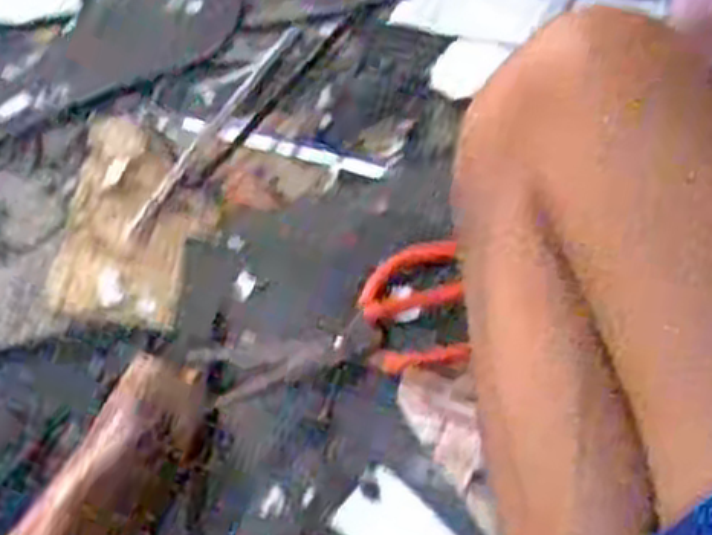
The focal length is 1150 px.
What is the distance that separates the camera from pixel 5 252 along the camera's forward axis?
711 millimetres

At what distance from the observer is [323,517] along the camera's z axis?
60.9cm

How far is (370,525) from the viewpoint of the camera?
2.000 feet

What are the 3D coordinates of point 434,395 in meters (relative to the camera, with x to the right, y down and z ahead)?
(0.043, 0.070, 0.652)

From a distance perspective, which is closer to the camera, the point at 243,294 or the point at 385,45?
the point at 243,294

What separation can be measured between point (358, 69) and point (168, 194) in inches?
6.91

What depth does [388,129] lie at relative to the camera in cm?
81.9

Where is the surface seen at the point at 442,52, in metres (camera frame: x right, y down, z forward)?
(0.063, -0.158, 0.841)

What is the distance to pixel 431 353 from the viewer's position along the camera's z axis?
66.9 cm

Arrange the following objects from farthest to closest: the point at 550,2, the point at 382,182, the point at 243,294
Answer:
the point at 550,2 → the point at 382,182 → the point at 243,294

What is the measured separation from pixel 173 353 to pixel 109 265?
84 millimetres

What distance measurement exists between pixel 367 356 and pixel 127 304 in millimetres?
147

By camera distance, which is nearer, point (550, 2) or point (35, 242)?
point (35, 242)

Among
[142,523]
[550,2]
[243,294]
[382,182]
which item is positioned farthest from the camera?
[550,2]

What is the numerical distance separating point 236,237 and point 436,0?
288 millimetres

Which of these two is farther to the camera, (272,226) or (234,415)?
(272,226)

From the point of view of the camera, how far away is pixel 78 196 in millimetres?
744

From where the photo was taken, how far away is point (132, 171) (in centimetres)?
75.1

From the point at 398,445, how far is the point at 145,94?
0.328m

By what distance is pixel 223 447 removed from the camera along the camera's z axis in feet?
2.017

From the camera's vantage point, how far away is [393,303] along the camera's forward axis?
67.9cm

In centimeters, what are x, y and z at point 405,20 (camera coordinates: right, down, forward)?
(3.9, -19.2, 88.8)

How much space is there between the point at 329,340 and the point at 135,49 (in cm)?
29.8
